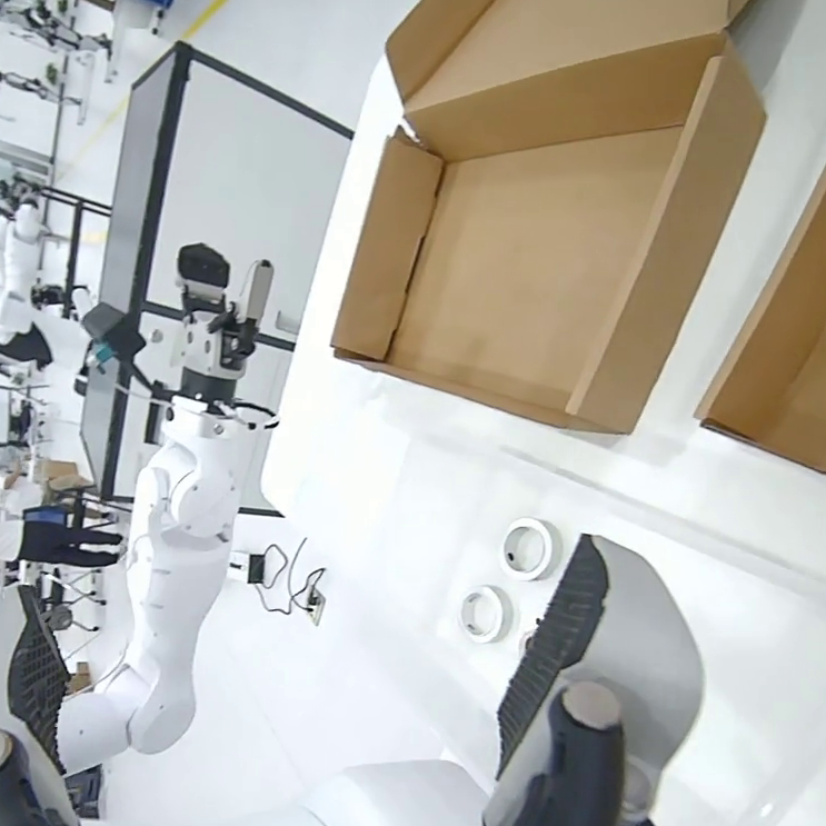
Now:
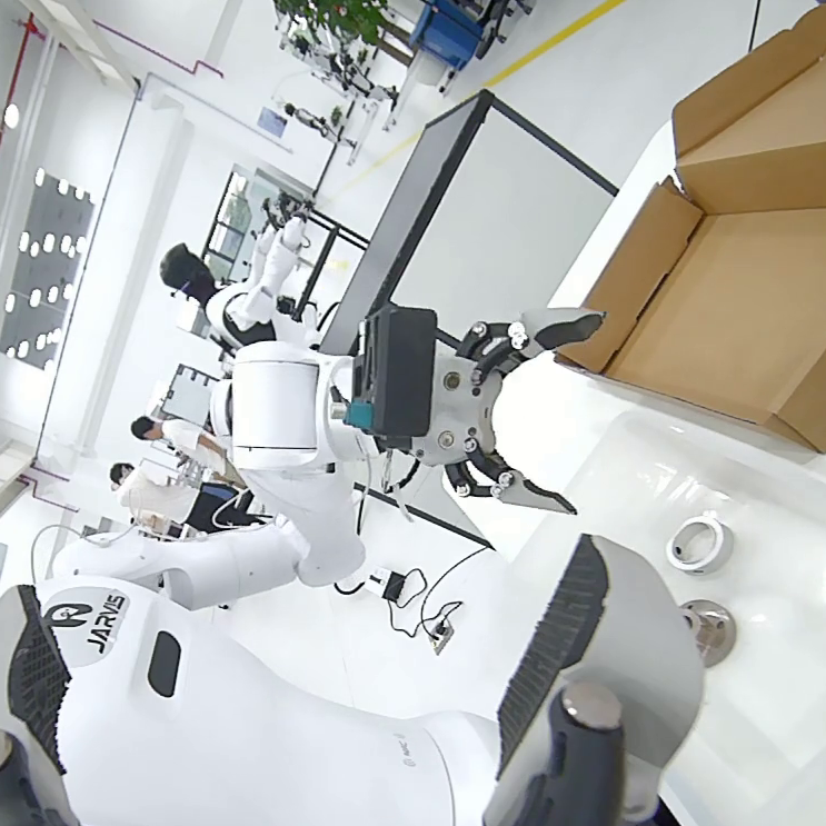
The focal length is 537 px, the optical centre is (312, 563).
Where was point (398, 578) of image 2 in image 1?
[258, 559]
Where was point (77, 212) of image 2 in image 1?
out of view
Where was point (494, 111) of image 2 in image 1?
[196, 65]
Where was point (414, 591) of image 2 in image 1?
[276, 569]
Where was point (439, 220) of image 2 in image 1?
[176, 198]
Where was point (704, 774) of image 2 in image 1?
hidden
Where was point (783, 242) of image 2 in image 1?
[537, 187]
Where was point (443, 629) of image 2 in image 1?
[314, 599]
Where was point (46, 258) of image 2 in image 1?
out of view
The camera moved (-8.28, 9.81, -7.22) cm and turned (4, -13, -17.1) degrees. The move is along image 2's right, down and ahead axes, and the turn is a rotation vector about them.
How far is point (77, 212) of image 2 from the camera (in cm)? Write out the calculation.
Match in image 1: out of view, so can't triangulate
Depth by eye ≈ 538.7 cm
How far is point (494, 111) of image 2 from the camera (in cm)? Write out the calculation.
Match in image 1: (196, 65)
Lens distortion: too large to triangulate
Depth by eye ≈ 85.2 cm
